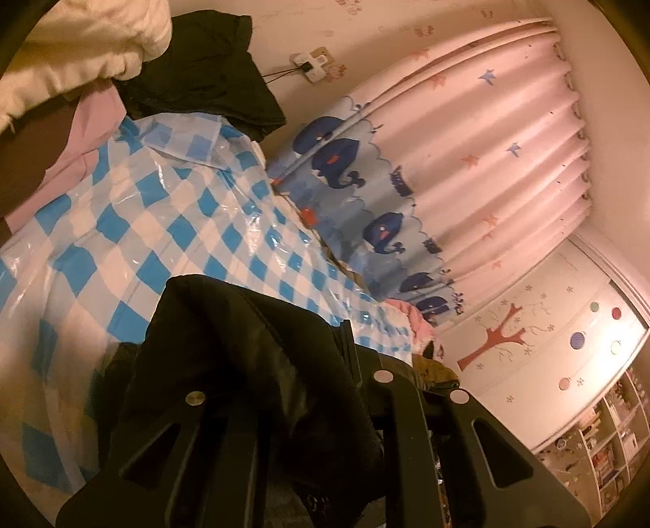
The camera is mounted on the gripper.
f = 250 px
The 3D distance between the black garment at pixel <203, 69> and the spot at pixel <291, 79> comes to 55.1 cm.
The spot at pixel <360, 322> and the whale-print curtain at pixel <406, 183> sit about 63.7 cm from each other.
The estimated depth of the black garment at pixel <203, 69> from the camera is 38.7 cm.
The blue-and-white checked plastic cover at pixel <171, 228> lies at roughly 39.3 cm from the camera.
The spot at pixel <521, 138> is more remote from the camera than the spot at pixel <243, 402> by 83.4 cm.
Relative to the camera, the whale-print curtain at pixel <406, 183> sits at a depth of 103.8 cm.
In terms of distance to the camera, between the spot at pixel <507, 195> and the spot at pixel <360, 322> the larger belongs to the spot at pixel <507, 195>.
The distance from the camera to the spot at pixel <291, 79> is 81.8 cm.
